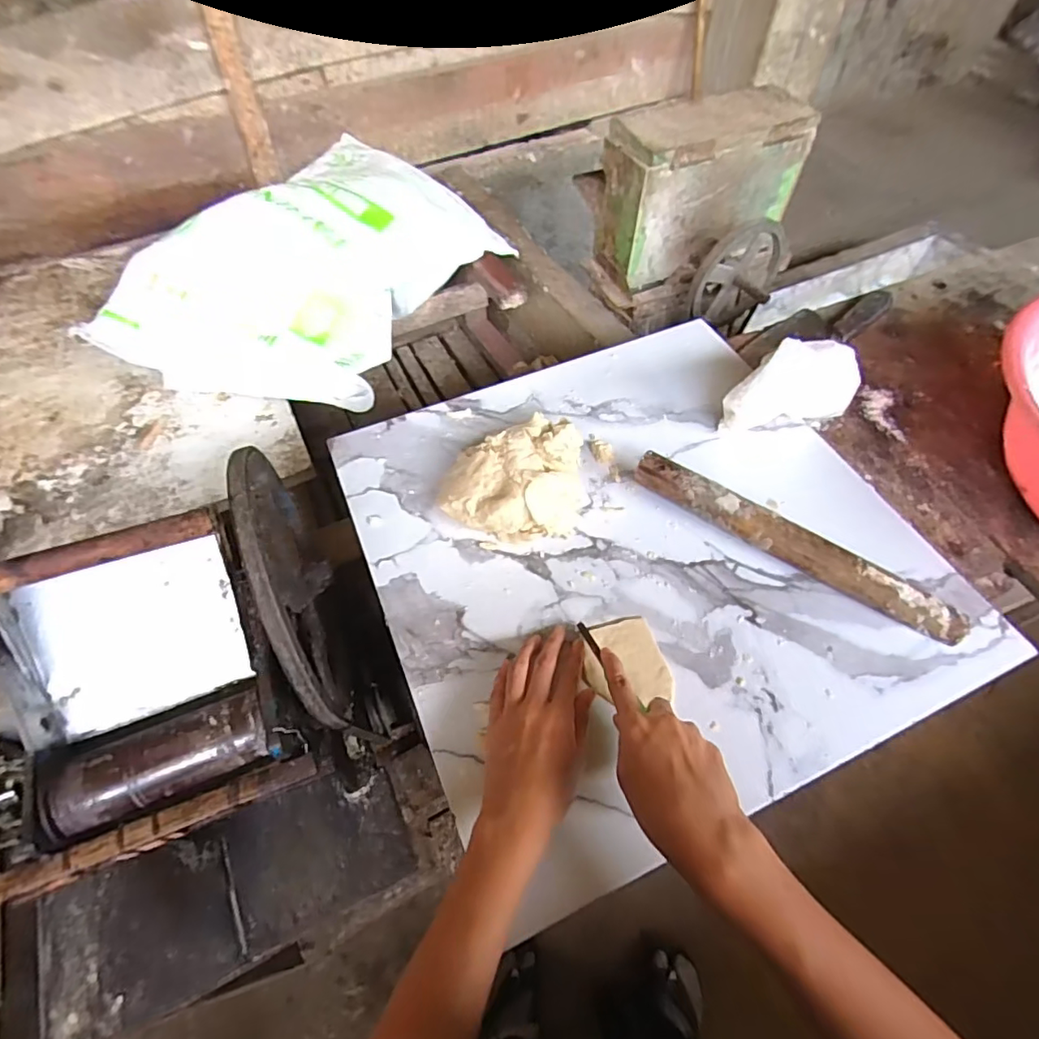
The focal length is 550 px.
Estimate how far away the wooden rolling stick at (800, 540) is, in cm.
51.3
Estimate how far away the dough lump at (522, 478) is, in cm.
53.4
